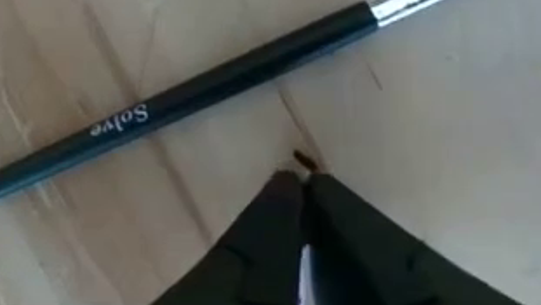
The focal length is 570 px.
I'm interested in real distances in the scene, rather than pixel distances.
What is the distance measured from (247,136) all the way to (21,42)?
0.044 m

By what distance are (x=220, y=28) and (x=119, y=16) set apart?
1.8cm

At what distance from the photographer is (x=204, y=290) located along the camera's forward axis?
64 millimetres

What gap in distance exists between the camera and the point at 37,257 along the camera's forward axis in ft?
0.369

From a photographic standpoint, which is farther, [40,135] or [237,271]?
[40,135]

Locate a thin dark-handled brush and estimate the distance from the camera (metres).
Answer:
[216, 81], 0.099 metres

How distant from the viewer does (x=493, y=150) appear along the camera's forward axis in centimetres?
10.6

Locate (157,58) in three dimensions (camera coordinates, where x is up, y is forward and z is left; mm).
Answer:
(17, 100, 20)

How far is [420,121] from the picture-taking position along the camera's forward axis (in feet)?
0.342

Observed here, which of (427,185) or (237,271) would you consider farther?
(427,185)

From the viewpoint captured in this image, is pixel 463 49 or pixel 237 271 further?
pixel 463 49

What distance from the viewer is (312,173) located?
10.7 cm

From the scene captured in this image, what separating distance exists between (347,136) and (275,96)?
1.5cm

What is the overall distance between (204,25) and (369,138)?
0.120 ft

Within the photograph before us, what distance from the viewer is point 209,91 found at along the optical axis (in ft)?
0.327

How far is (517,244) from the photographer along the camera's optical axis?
4.43 inches

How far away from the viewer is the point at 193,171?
0.351 feet

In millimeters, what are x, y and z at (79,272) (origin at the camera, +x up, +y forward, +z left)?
(-24, 113, 38)
